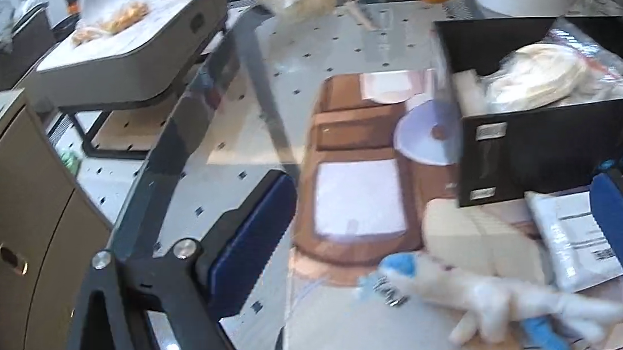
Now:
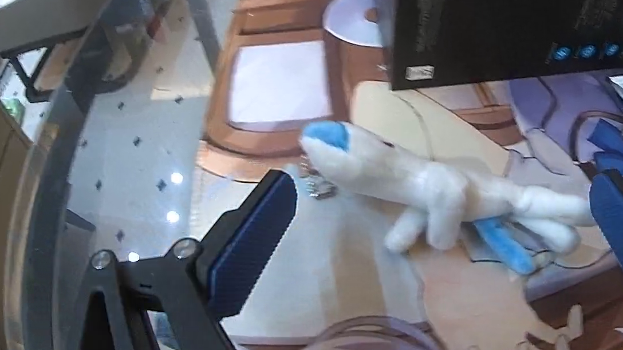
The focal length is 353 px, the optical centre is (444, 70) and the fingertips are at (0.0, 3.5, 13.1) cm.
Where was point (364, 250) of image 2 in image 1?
[432, 343]
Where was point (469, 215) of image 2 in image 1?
[514, 317]
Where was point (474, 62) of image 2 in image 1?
[530, 181]
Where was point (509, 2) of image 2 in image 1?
[557, 134]
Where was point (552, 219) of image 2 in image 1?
[585, 318]
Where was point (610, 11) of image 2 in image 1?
out of view
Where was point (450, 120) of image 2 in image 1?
[509, 233]
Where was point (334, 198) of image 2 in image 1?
[407, 304]
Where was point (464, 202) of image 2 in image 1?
[507, 309]
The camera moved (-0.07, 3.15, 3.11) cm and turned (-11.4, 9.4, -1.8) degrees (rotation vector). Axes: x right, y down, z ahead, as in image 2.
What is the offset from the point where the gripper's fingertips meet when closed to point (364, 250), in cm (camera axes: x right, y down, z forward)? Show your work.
In image 1: (432, 343)
Lens distortion: too large to triangulate
Estimated depth ~ 12.2 cm
Right of the camera ~ -3.1 cm
Down from the camera ~ 7.0 cm
Offset = (right, down, depth) - fingertips = (-3.1, 7.0, 12.2) - (0.0, 3.5, 13.1) = (-3.1, 3.5, -0.9) cm
Would closing now pinch that exact spot? no
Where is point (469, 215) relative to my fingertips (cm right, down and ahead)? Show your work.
In image 1: (514, 317)
Lens distortion: too large to triangulate
Estimated depth ~ 11.9 cm
Right of the camera ~ 0.9 cm
Down from the camera ~ 5.2 cm
Offset = (right, down, depth) - fingertips = (0.9, 5.2, 11.9) - (0.0, 3.5, 13.1) = (0.9, 1.7, -1.2) cm
Would closing now pinch that exact spot? maybe
